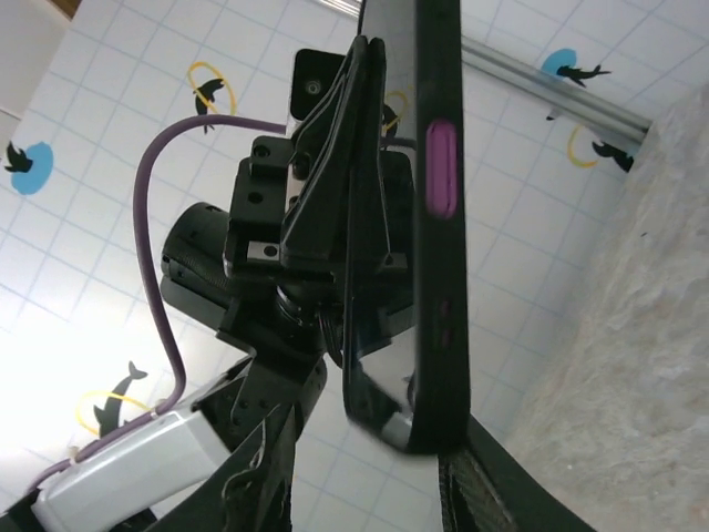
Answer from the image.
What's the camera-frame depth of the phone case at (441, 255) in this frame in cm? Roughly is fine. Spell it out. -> Eight centimetres.
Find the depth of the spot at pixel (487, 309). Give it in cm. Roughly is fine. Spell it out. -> Seventy centimetres.
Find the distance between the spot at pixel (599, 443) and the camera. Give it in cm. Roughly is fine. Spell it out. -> Forty-two centimetres.
